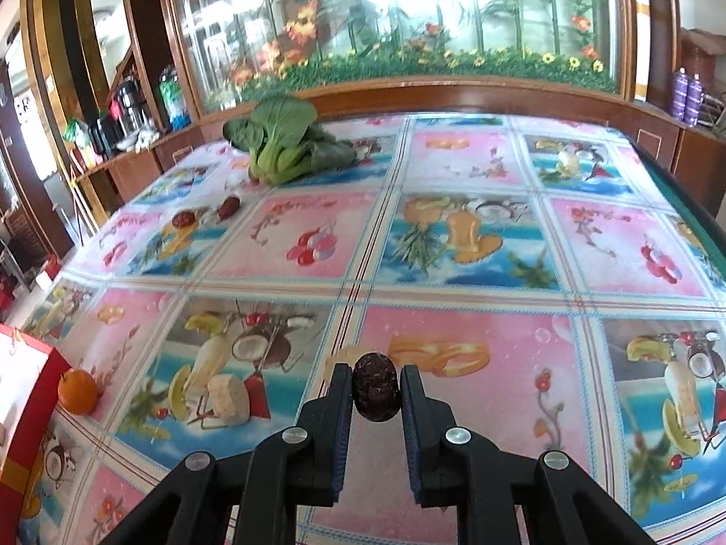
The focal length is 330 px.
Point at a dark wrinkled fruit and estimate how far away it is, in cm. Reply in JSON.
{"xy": [378, 397], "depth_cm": 11.1}
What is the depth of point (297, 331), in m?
0.19
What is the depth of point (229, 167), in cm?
43.2
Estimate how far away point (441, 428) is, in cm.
8.3
